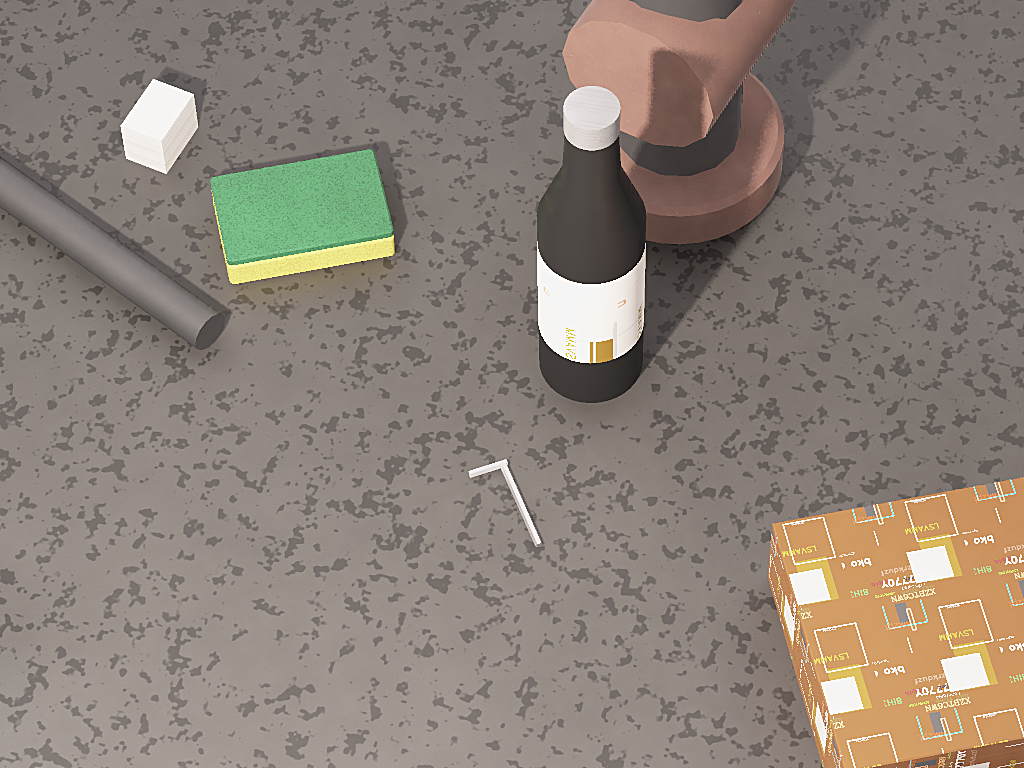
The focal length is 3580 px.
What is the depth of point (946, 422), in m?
2.047
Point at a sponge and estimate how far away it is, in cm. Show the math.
Location: (302, 216)
Edge pixels: (219, 231), (386, 201)
Apparent size = sqrt((386 - 219)^2 + (231 - 201)^2) = 170 px
Physical size ≈ 10.0 cm
Distance = focal length * physical size / apparent size = 3580 * 10.0 / 170 = 210.6 cm
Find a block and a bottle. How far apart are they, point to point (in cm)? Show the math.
Block: pixel (159, 126), depth ≈ 213.8 cm
Bottle: pixel (591, 259), depth ≈ 194.5 cm
Difference in the image plane ≈ 26.8 cm
Depth difference = 213.8 - 194.5 = 19.3 cm
Distance = sqrt(difference in the image plane^2 + depth difference^2) = sqrt(26.8^2 + 19.3^2) = 33.0 cm
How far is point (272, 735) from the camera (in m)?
1.937
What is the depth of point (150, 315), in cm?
208.8
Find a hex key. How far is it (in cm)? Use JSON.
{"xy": [515, 494], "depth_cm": 201.9}
